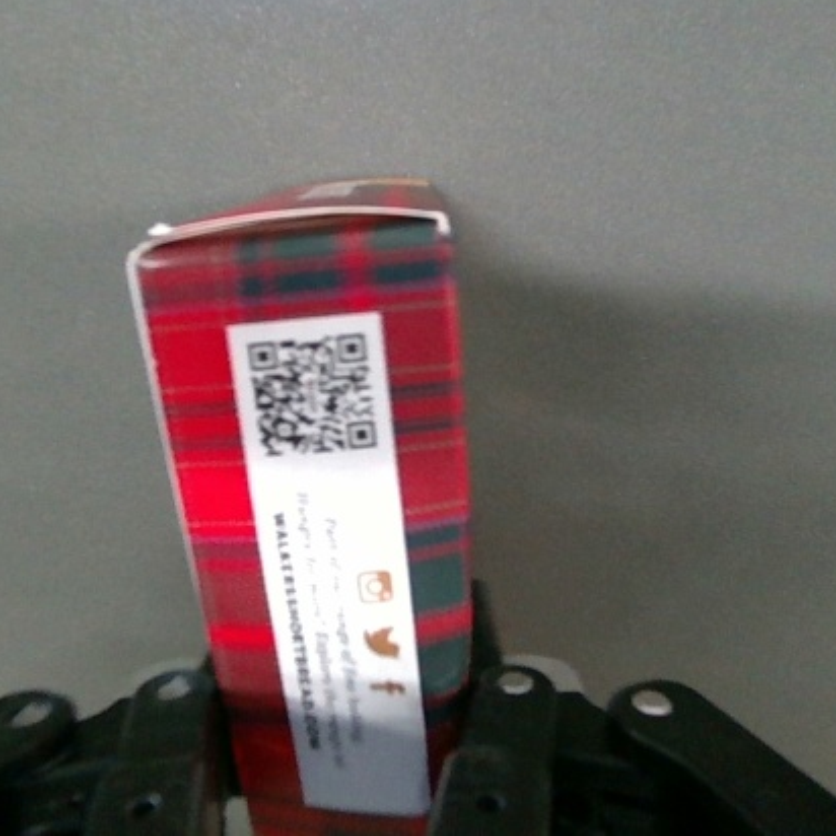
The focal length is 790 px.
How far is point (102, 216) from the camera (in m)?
0.19
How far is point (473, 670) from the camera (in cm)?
12.3
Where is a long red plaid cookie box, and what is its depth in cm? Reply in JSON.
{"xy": [299, 319], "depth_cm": 10.1}
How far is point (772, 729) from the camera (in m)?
0.23
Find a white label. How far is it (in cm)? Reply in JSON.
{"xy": [313, 394], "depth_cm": 10.4}
